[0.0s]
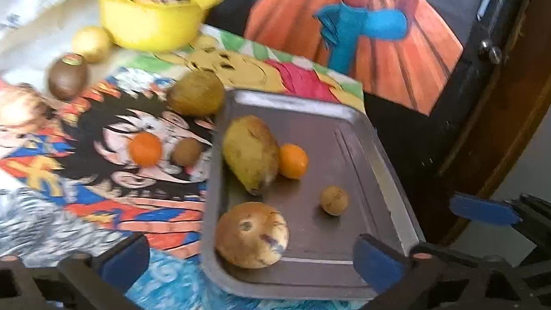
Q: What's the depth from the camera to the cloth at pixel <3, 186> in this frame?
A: ~21.5cm.
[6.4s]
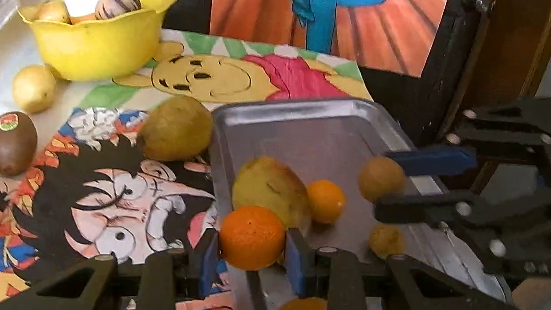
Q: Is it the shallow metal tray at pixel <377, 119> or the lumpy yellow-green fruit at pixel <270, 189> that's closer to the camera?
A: The lumpy yellow-green fruit.
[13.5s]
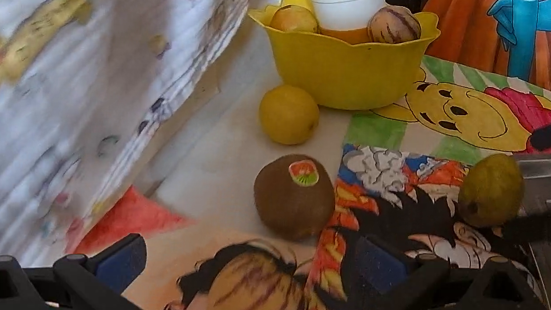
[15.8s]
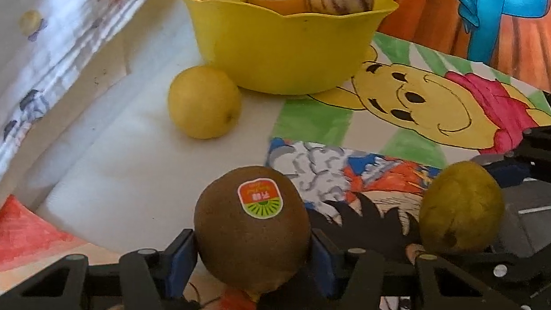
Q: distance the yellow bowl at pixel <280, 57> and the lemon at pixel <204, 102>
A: ~7.0cm.
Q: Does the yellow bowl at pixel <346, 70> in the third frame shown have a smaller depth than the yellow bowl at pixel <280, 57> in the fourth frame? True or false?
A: False.
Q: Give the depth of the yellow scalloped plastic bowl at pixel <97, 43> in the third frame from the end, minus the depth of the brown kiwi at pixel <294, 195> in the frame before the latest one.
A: 12.1cm.
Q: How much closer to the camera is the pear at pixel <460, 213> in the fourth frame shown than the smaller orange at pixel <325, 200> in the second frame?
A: 8.2cm.
